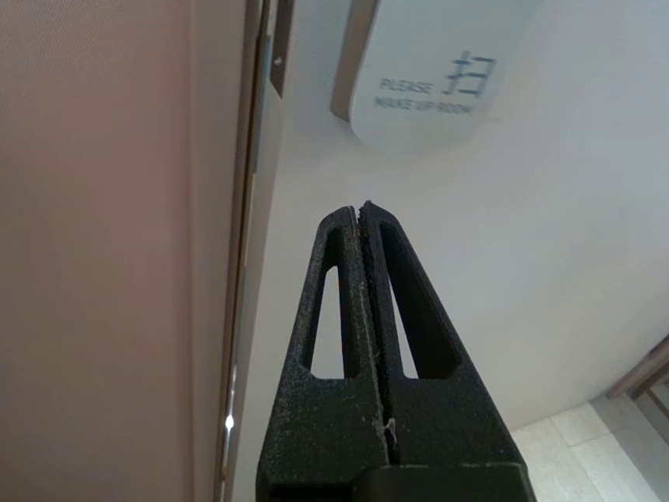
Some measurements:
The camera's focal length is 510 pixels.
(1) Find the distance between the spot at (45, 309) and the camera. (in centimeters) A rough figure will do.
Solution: It's roughly 47 centimeters from the lens.
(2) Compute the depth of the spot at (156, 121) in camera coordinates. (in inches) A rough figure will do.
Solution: About 15 inches from the camera.
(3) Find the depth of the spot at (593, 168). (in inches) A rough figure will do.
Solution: Estimated at 22 inches.
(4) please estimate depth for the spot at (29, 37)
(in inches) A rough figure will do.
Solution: Depth: 12 inches.
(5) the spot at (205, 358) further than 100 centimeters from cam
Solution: nope
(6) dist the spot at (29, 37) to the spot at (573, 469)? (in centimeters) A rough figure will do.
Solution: My estimate is 116 centimeters.
